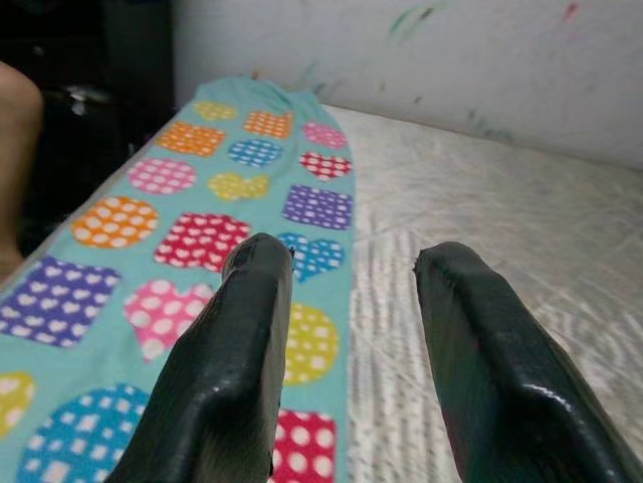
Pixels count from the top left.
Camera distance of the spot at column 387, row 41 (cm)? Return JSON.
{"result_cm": 121.3}

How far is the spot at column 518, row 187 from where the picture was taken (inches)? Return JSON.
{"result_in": 41.7}

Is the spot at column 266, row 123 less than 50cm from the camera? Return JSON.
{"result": false}

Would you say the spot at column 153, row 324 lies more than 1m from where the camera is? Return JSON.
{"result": false}

